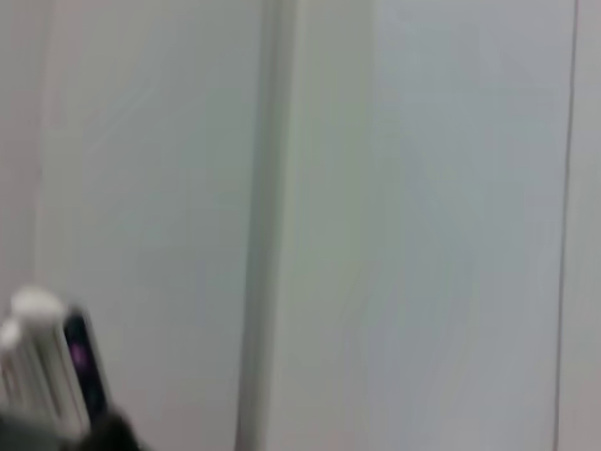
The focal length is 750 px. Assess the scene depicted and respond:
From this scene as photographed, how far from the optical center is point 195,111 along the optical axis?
1.382 meters

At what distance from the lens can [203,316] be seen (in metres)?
1.402

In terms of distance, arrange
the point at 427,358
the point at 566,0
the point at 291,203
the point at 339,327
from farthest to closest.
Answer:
1. the point at 291,203
2. the point at 339,327
3. the point at 427,358
4. the point at 566,0

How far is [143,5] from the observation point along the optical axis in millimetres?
1366

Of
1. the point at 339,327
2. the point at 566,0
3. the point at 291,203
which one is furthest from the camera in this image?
the point at 291,203

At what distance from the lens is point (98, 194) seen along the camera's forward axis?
1.381 meters

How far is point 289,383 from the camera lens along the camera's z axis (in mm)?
1180

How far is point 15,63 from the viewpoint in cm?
138.1

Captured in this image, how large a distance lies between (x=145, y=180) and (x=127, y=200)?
4.9 cm

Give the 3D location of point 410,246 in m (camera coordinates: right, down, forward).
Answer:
(0.120, 0.023, 0.816)

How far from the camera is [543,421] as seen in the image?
1.941ft

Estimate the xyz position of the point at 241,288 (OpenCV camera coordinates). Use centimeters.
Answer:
(-11.0, 11.9, 140.8)

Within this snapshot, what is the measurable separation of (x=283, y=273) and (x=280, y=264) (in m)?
0.029

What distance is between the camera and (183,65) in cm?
137.6

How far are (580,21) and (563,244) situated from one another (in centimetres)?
17.3

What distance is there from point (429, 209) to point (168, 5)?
78.9 centimetres

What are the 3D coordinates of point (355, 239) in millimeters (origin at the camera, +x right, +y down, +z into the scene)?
(71, 18, 962)

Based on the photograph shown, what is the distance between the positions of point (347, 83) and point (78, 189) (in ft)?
1.967

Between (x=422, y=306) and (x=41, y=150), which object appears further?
(x=41, y=150)

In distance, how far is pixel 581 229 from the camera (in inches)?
22.24

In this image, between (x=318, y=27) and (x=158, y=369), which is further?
(x=158, y=369)

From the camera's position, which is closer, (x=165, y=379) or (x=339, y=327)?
(x=339, y=327)

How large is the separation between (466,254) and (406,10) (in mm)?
310
